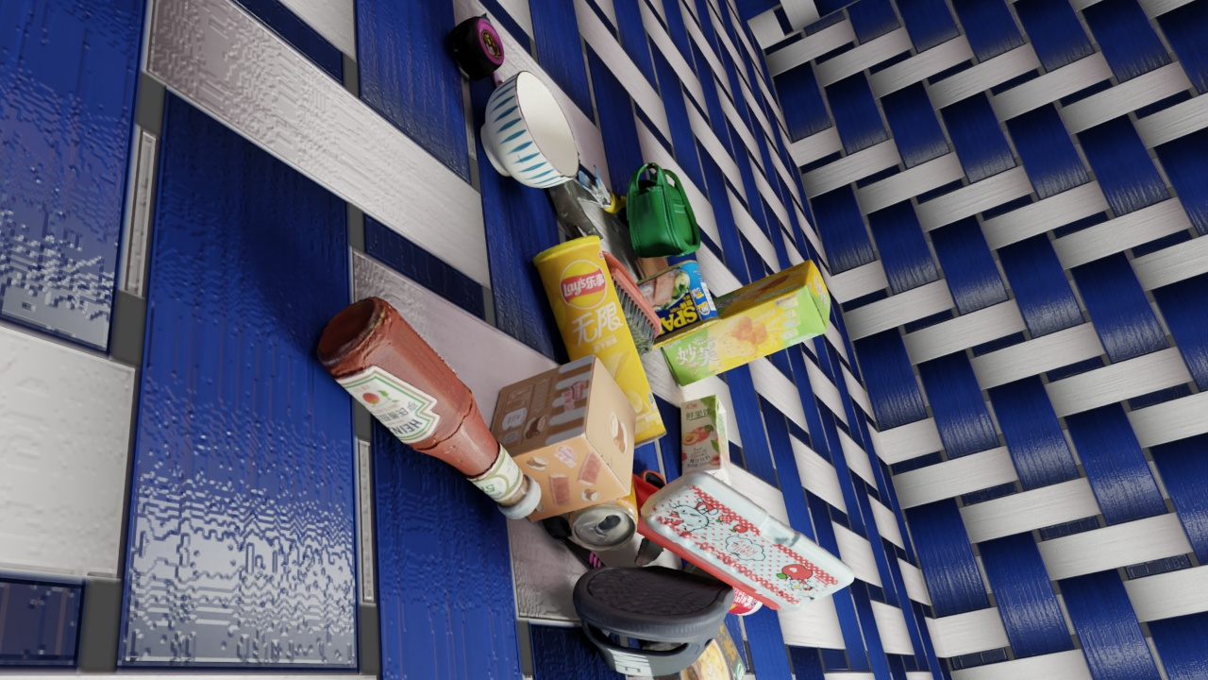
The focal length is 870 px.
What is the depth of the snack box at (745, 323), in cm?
117.4
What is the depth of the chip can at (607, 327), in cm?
87.2
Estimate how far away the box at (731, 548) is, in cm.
78.7
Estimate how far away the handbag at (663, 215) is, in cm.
112.0
